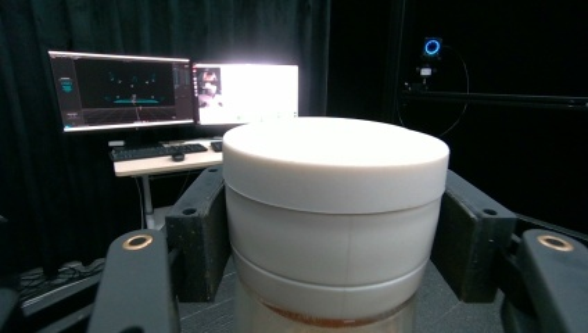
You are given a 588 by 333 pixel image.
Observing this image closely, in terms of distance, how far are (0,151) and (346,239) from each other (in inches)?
75.76

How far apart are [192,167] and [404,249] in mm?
1287

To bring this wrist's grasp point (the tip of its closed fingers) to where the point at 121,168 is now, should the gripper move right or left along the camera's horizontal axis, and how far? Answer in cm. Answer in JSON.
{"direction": "left", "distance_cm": 68.9}

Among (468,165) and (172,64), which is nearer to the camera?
(468,165)

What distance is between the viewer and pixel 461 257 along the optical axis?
0.074 m

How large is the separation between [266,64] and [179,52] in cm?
49.6

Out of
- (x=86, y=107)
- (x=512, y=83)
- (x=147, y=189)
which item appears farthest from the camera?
(x=147, y=189)

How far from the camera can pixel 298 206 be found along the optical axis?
0.062 metres

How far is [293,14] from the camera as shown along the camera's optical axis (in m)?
1.940

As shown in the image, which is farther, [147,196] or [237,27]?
[237,27]

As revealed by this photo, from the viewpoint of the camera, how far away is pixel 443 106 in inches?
47.14

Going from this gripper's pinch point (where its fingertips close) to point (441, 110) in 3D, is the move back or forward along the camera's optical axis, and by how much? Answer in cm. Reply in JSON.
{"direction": "forward", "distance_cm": 109.0}

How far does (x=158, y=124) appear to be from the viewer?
1.520 meters

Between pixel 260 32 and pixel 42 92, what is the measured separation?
1.192m

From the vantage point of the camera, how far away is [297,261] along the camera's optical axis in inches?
2.60

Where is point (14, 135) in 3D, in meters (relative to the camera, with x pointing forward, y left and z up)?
(1.411, 1.320, 0.149)

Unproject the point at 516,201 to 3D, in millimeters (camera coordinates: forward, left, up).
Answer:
(1014, -755, -119)

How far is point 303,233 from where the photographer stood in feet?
0.209

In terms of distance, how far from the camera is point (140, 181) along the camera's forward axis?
160.1cm

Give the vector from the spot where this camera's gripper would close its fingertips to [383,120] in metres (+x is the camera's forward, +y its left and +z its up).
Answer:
(1.248, -0.394, 0.220)

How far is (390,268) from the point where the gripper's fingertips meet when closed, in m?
0.050

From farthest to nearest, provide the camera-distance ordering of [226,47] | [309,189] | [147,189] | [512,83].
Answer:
1. [226,47]
2. [147,189]
3. [512,83]
4. [309,189]

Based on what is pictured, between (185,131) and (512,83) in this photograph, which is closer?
(512,83)

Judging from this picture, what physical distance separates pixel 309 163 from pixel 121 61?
1613 mm

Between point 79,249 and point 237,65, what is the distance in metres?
1.338

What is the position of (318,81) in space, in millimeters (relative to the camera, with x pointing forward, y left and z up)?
(2086, -167, 594)

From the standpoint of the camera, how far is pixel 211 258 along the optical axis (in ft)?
0.244
